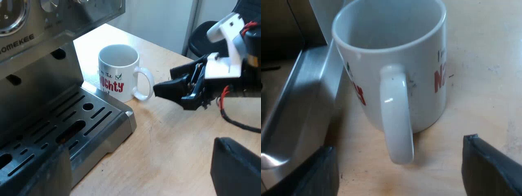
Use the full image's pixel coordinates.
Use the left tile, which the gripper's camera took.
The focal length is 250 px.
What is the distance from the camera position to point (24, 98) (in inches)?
14.94

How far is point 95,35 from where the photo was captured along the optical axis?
70.9 cm

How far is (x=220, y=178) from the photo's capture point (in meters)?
0.111

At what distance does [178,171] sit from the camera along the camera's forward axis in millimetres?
412

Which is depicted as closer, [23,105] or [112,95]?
[23,105]

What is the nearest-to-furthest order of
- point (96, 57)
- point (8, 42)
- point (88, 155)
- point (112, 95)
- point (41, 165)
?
point (41, 165) < point (8, 42) < point (88, 155) < point (112, 95) < point (96, 57)

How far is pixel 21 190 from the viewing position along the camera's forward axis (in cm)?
7.7

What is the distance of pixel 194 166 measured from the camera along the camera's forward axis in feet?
1.380

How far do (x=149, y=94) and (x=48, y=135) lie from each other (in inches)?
8.24

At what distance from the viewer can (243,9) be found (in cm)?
113.2

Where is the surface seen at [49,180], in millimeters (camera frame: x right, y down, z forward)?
(-31, 28, 93)

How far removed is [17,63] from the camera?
8.64 inches

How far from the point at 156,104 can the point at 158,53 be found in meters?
0.199

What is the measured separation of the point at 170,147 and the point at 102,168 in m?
0.128

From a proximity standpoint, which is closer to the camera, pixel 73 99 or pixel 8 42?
pixel 8 42

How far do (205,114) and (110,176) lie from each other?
0.775 ft

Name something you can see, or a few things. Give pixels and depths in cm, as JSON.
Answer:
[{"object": "mug", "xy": [118, 74], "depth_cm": 46.2}, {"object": "espresso machine", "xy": [37, 81], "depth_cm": 38.5}]

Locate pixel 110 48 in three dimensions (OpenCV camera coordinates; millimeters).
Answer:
(-48, -114, 503)
